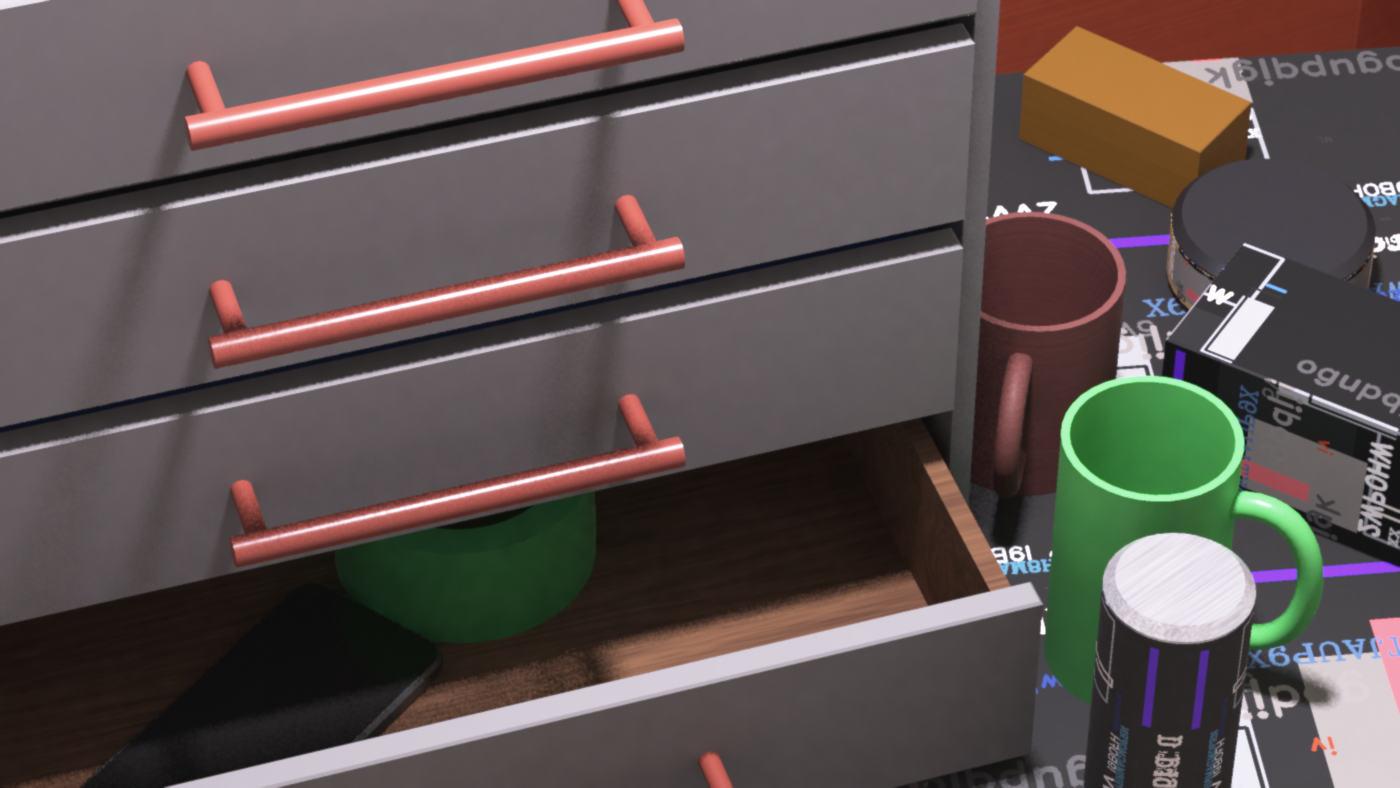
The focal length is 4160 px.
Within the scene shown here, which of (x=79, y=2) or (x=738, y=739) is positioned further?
(x=738, y=739)

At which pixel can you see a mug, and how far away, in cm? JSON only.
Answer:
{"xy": [1153, 458], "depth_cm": 157.2}

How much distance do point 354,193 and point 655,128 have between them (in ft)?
0.34

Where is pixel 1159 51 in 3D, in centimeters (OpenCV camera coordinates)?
(30.5, -22.7, 276.2)

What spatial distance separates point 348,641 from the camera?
157.6 centimetres

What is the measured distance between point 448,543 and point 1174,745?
0.940 ft

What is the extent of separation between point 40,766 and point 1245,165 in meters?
0.57

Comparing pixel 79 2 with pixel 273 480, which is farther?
pixel 273 480

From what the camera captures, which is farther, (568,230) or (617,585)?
(617,585)

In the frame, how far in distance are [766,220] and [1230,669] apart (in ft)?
0.74

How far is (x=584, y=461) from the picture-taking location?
1461 mm

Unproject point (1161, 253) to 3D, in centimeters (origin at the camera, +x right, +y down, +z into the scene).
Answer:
(19.6, -6.0, 177.1)

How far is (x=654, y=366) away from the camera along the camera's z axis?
4.868 feet

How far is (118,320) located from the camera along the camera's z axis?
4.562 ft

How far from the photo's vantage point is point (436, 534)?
1.56m

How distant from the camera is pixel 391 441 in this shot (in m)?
1.47

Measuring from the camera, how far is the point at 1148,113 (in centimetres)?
178.2

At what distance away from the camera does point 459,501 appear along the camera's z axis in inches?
57.04
